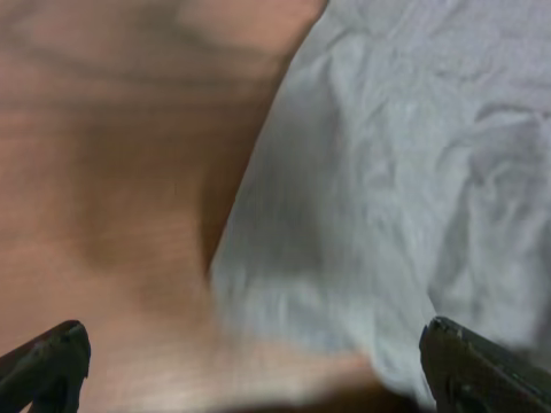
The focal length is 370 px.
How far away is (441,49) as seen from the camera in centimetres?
23.6

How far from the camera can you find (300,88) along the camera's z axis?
0.704 feet

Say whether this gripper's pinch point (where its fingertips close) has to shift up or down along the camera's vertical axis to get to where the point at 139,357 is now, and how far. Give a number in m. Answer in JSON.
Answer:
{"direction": "down", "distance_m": 0.041}

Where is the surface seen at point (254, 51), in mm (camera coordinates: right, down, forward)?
(-12, -89, 212)

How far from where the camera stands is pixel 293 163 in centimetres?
20.8

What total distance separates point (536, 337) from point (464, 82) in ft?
0.520

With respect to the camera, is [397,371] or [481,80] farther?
[481,80]

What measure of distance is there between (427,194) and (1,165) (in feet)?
0.754

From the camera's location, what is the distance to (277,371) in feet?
0.630

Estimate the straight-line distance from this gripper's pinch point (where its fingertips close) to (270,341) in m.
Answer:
0.105

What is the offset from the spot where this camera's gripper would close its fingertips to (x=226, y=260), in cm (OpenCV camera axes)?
(-2.0, -0.5, 9.9)

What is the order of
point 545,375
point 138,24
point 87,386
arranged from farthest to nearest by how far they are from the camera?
point 138,24 → point 87,386 → point 545,375

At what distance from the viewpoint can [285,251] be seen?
0.201 meters

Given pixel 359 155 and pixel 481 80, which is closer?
pixel 359 155

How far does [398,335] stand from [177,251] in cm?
12.8

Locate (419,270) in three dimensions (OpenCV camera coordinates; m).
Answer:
(0.081, 0.036, 0.214)

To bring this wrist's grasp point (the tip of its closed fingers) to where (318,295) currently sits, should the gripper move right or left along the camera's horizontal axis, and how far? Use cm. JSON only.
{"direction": "right", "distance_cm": 2.9}

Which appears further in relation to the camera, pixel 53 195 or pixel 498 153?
pixel 498 153

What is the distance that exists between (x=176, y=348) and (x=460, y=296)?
160mm

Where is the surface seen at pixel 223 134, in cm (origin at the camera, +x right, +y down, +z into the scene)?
(-2.9, -3.9, 20.2)

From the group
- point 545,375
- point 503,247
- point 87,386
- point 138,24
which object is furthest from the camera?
point 503,247

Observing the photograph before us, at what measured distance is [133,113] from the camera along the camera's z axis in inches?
7.65

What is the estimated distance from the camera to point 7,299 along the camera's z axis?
17.1 centimetres

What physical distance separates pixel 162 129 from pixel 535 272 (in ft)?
0.763

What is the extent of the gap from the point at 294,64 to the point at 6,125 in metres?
0.157

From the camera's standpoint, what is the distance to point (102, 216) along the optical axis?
18.5 centimetres

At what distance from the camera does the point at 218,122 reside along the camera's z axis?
20.3cm
